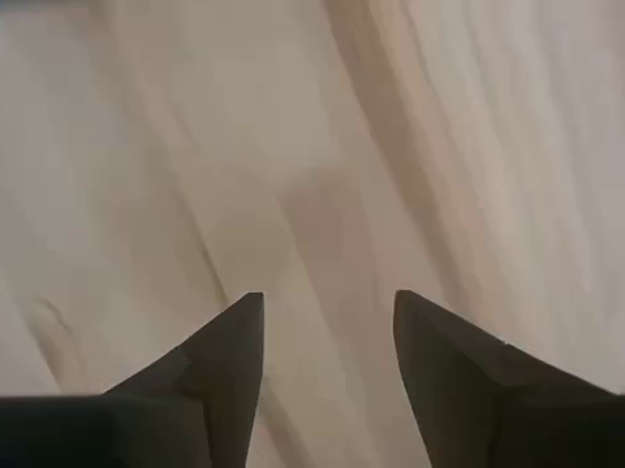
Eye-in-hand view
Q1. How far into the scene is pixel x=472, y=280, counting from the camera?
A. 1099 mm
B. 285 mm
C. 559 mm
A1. B. 285 mm

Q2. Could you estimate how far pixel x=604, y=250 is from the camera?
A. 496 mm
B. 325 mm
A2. B. 325 mm

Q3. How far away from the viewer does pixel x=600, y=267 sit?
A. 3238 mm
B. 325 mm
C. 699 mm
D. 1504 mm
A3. B. 325 mm

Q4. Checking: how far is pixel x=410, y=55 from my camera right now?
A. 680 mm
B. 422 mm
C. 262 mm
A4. C. 262 mm

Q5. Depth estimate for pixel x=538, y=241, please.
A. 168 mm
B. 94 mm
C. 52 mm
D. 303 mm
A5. D. 303 mm

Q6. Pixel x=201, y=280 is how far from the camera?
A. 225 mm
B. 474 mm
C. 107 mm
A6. A. 225 mm

